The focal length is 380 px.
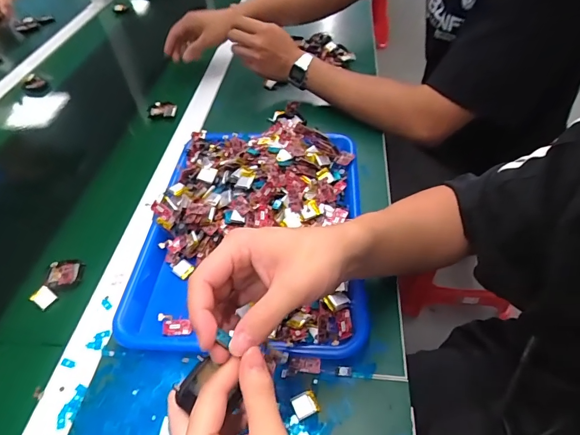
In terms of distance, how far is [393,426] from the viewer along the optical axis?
0.328 metres

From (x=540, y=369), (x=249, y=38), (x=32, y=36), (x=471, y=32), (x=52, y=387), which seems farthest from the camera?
(x=32, y=36)

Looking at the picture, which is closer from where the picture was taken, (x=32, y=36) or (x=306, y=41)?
(x=306, y=41)

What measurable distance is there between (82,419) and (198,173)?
282 millimetres

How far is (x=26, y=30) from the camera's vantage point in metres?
0.962

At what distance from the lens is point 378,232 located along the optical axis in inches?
12.48

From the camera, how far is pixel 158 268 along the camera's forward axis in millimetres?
433

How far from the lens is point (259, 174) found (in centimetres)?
45.6

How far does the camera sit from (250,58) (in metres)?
0.619

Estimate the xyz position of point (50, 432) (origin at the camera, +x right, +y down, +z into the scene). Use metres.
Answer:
(-0.211, 0.190, 0.336)

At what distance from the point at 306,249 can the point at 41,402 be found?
298 millimetres

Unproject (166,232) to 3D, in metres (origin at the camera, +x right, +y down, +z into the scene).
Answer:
(-0.148, 0.018, 0.454)

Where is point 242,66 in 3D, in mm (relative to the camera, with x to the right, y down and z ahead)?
(-80, -257, 646)

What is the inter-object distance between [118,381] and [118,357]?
0.024m

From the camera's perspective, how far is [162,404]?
348 mm

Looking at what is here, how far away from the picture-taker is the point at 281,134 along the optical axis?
53.5 cm

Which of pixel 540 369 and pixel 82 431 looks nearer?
pixel 82 431

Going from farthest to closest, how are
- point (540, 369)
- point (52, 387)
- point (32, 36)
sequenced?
point (32, 36)
point (540, 369)
point (52, 387)

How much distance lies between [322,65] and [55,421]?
0.573 meters

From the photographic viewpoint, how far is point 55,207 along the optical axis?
1.193 m

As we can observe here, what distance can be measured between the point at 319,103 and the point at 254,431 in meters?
0.555

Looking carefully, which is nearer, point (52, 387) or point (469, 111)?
point (52, 387)

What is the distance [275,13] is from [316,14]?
0.091m
